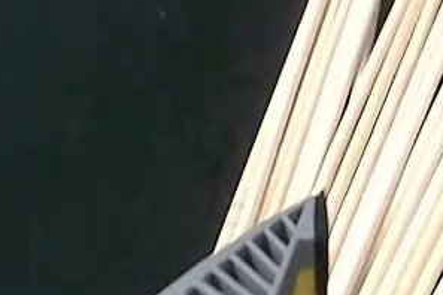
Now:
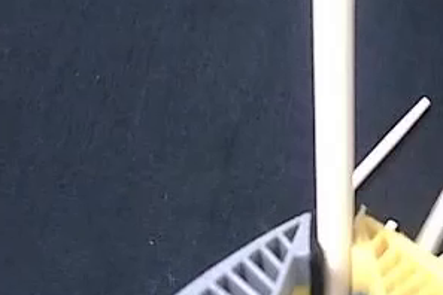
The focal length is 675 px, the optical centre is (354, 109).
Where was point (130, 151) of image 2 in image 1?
out of view
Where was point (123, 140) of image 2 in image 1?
out of view
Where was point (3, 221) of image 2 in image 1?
out of view
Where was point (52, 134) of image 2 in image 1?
out of view
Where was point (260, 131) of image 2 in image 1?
out of view
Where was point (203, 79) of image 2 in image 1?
out of view
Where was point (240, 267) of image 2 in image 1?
on the gripper
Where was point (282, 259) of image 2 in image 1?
on the gripper
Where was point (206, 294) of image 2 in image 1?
on the gripper
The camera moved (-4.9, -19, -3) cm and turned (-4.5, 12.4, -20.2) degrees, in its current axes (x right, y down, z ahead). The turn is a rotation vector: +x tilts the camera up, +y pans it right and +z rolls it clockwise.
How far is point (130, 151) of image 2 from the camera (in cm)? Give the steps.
Same point in image 1: out of view, so can't triangulate
Depth by eye: about 32.2 cm
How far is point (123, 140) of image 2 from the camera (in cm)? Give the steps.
Same point in image 1: out of view, so can't triangulate
Depth by eye: about 32.4 cm
